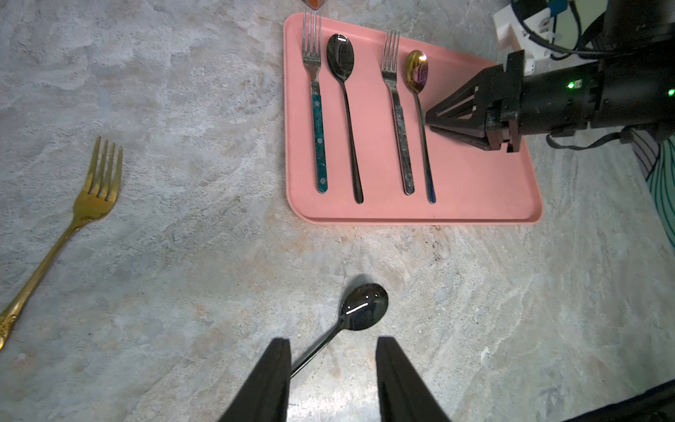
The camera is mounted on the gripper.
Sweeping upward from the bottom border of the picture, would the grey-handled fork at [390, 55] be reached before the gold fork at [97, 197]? no
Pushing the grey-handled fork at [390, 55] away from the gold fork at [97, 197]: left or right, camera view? right
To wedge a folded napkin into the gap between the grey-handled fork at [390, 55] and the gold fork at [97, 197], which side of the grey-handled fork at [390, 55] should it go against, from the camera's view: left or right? left
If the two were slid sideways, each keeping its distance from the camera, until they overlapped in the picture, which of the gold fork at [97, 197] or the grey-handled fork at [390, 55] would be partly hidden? the grey-handled fork
